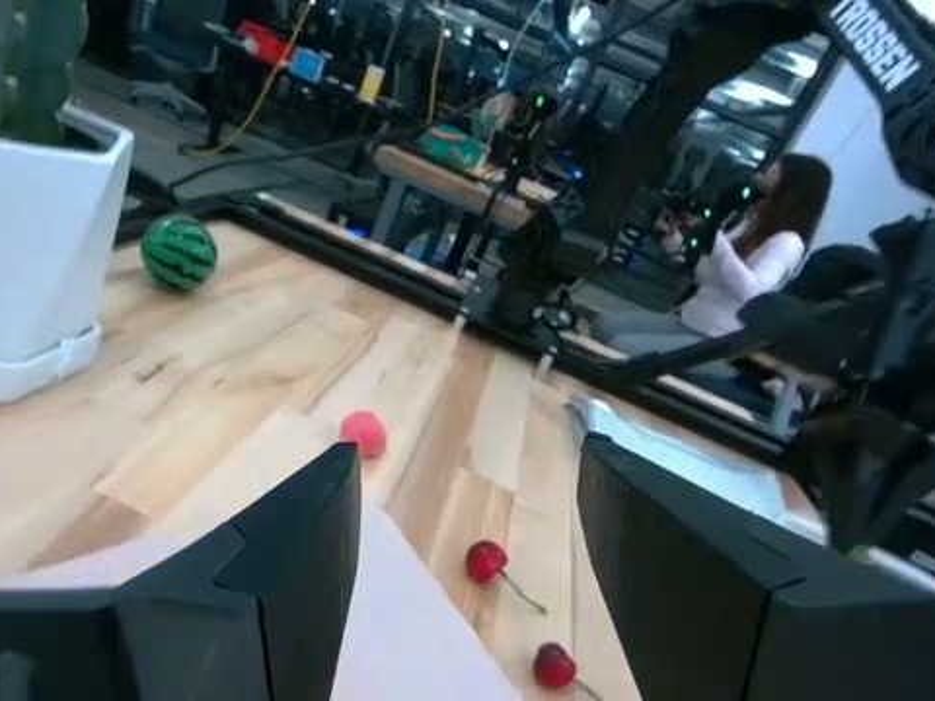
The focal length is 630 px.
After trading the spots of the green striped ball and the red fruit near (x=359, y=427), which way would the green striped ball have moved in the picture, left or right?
right
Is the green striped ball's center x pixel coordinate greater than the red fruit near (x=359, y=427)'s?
no
